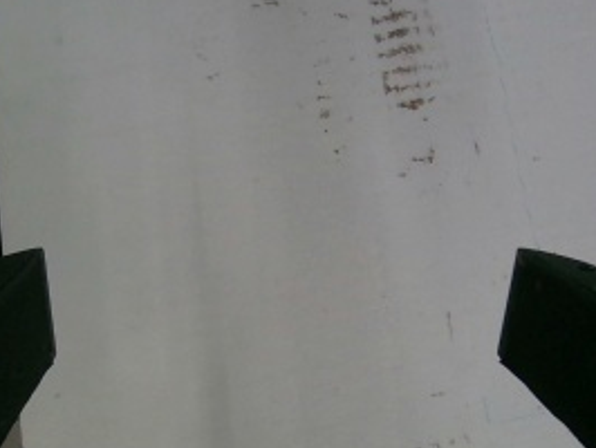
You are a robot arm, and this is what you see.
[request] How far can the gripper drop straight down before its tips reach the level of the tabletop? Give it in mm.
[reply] 155 millimeters.
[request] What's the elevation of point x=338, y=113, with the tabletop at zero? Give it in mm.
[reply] 0 millimeters.
